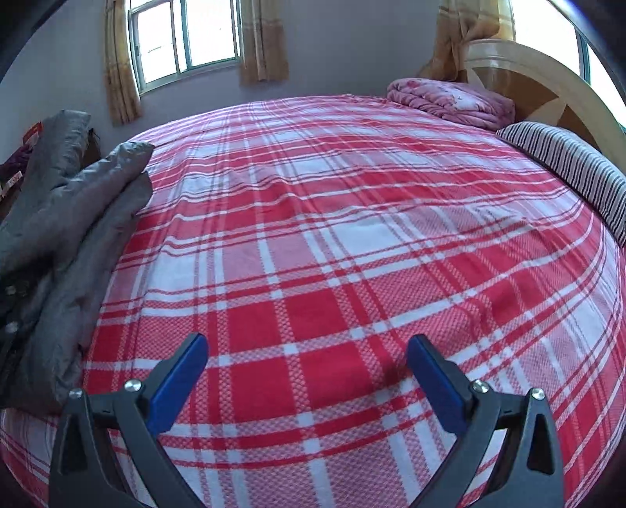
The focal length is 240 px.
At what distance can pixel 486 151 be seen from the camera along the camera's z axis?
1.382ft

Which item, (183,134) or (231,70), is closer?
(183,134)

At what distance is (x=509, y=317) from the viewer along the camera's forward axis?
0.124 metres

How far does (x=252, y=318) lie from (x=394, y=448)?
0.108 meters

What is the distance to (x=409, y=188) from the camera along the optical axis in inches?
9.80

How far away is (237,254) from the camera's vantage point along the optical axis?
7.15 inches

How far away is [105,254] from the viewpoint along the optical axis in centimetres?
16.6

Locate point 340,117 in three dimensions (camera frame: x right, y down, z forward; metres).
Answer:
(0.093, -0.407, 0.560)

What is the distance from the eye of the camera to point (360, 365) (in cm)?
11.6

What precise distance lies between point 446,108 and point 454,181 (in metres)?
0.725

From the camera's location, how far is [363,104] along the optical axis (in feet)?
2.545

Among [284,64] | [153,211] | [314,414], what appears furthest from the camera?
[284,64]

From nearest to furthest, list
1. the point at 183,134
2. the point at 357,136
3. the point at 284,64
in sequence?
the point at 357,136 → the point at 183,134 → the point at 284,64

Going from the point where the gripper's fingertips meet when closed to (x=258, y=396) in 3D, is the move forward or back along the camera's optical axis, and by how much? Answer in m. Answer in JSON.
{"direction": "back", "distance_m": 0.022}

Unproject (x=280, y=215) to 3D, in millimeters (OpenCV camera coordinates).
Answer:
(-23, -46, 215)

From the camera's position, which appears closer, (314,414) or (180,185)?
(314,414)

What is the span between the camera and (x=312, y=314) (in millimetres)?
140

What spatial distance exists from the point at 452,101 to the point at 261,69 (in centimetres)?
147.4

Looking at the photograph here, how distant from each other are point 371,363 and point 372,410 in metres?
0.026

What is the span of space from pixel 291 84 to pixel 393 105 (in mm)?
1236

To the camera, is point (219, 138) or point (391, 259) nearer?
point (391, 259)

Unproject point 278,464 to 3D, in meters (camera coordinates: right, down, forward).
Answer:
(-0.013, 0.092, 0.085)

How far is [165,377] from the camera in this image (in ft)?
0.242

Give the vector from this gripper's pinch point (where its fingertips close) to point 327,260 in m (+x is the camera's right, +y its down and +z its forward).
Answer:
(0.013, -0.041, 0.041)

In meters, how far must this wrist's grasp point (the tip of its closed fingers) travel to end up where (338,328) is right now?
0.017

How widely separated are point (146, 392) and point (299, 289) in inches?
4.29

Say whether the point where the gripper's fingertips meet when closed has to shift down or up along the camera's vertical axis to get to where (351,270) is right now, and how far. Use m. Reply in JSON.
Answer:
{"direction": "up", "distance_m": 0.034}
